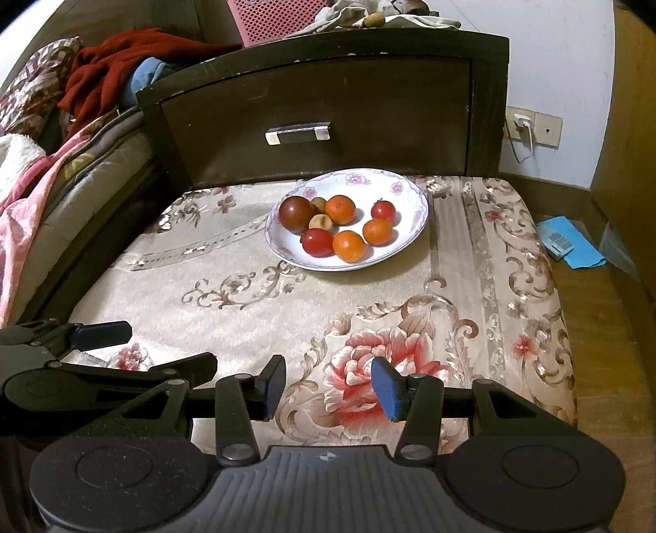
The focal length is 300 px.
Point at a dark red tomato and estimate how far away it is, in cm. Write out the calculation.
Position in the image: (296, 213)
Endpoints: (285, 228), (306, 198)
Size in the image = √((306 − 285)² + (228 − 198)²) = 37 px
True size ≈ 4.1 cm
Distance = focal length × true size ÷ size in the image = 300 × 4.1 ÷ 37 = 33.2 cm
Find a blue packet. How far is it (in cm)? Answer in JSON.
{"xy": [568, 242], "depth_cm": 62.6}
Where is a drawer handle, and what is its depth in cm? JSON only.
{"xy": [297, 133], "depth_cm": 36.0}
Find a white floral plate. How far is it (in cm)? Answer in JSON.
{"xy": [404, 222], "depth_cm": 32.2}
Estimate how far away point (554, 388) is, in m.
0.183
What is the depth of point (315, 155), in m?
0.399
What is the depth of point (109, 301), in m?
0.341
